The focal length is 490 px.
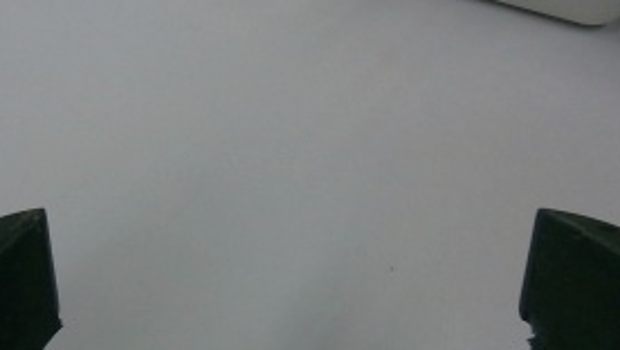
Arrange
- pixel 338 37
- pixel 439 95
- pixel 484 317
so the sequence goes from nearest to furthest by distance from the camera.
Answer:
pixel 484 317 < pixel 439 95 < pixel 338 37

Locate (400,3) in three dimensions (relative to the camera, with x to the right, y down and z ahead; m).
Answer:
(0.061, -0.118, 0.348)

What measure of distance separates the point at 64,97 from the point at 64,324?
0.146 meters

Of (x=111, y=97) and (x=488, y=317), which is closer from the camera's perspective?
(x=488, y=317)

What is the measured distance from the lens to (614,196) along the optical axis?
0.240 meters

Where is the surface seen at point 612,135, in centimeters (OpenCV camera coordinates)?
(15.1, -2.0, 26.7)

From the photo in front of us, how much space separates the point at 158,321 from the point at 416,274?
106 mm

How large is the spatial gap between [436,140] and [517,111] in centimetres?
5.2

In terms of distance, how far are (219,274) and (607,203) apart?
0.583ft

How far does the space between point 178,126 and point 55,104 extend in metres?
0.077

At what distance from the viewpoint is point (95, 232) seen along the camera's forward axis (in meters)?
0.209

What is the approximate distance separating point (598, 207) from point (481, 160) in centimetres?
5.3

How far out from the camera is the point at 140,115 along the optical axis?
262 mm

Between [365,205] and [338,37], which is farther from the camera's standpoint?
[338,37]

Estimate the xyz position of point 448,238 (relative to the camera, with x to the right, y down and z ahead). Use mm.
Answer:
(59, 28, 219)

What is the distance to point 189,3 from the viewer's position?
0.343 metres

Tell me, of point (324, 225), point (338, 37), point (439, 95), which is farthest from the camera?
point (338, 37)

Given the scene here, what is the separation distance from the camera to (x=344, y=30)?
1.065 ft

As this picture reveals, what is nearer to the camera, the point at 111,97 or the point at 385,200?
the point at 385,200

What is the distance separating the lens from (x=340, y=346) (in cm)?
18.2

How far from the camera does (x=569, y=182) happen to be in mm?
244

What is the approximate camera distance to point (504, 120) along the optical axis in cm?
27.2

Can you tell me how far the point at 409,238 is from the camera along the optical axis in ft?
0.714
